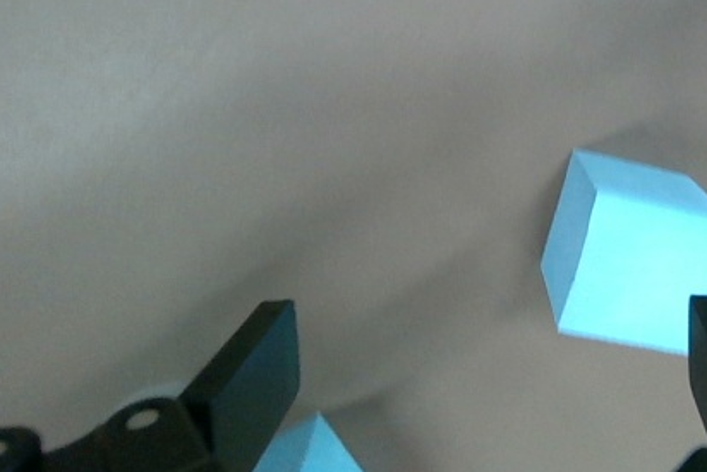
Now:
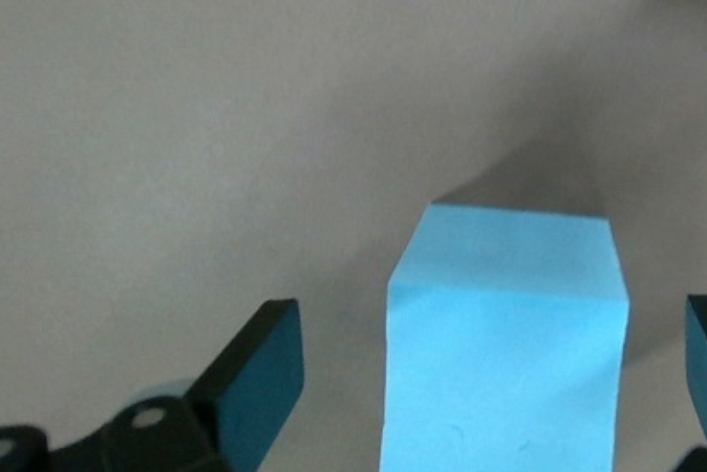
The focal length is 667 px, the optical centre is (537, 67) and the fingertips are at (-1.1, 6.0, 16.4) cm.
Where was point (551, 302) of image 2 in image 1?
[684, 216]
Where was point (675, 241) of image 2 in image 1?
out of view
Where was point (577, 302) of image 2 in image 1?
[701, 219]
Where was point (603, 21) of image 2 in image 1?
out of view
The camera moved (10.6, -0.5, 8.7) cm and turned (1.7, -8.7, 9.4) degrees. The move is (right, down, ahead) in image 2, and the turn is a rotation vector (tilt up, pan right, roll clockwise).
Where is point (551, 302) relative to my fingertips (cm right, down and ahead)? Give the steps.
Same point in image 1: (684, 216)
Lens distortion: small
With the camera's turn undone = (684, 216) rotated by (-1.7, 8.7, -9.4) degrees = (822, 209)
Shift in x = 822 − 551 = 271 px
Pixels from centre = 822 − 537 = 285 px
Depth = (focal length × move right − pixels from centre × move ahead) / shift = (667 × 10.6 − 285 × 8.7) / 271 = (7070.2 − 2479.5) / 271 = 4590.7 / 271 = 16.9 cm
Right of the camera = (x − centre x) × depth / focal length = (551 − 537) × 16.9 / 667 = 0.4 cm
Down from the camera = (y − centre y) × depth / focal length = (302 − 67) × 16.9 / 667 = 6.0 cm
From the fingertips = (right, down, depth) − fingertips = (0.4, 6.0, 16.9) − (-1.1, 6.0, 16.4) = (1.5, 0.0, 0.5) cm
Between the fingers? maybe
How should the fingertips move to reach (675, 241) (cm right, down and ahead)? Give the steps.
Same point in image 1: out of view, so can't triangulate
Estimated depth ≈ 21.9 cm
Right of the camera = (x − centre x) × depth / focal length = (675 − 537) × 21.9 / 667 = 4.5 cm
Down from the camera = (y − centre y) × depth / focal length = (241 − 67) × 21.9 / 667 = 5.7 cm
From the fingertips = (right, down, depth) − fingertips = (4.5, 5.7, 21.9) − (-1.1, 6.0, 16.4) = (5.6, -0.3, 5.5) cm
Between the fingers? no
